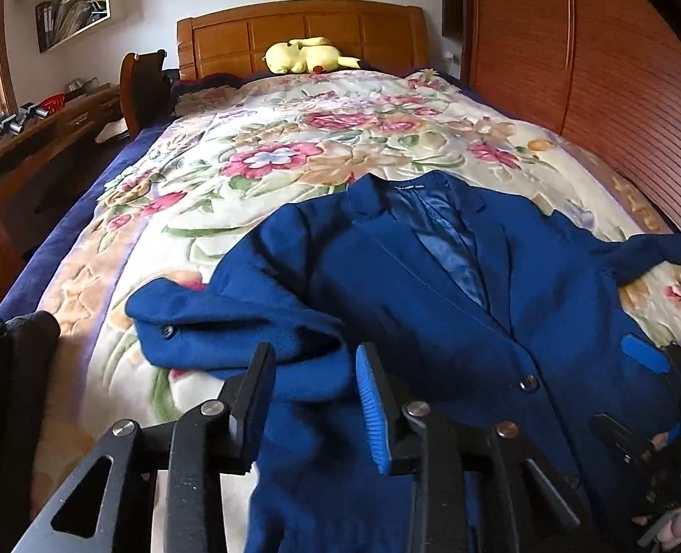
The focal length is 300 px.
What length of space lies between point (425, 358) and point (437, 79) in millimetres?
1493

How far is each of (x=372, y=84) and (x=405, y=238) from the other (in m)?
1.11

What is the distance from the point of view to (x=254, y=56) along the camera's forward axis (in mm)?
1208

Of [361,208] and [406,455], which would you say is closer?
[406,455]

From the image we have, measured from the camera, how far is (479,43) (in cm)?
103.2

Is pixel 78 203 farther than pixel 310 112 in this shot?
No

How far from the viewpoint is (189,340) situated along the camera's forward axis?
0.748 ft

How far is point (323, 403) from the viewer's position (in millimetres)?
200

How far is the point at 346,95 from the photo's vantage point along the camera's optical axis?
3.466 feet

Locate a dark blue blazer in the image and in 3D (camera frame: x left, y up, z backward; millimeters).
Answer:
(446, 302), at (-106, -25, -288)

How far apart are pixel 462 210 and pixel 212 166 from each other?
47.6 cm

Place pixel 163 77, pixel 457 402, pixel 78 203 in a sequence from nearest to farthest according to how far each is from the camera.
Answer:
pixel 457 402 → pixel 78 203 → pixel 163 77

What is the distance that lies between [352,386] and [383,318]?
0.284 ft

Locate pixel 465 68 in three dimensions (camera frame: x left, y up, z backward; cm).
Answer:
(-66.8, 106.4, -118.6)

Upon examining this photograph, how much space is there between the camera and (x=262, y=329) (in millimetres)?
217

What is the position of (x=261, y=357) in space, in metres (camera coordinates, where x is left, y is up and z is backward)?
(0.027, -0.028, -0.100)

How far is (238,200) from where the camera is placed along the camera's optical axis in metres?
0.44

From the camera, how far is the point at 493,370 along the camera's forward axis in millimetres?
223

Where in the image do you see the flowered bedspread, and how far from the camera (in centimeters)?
(324, 145), 60.4 centimeters
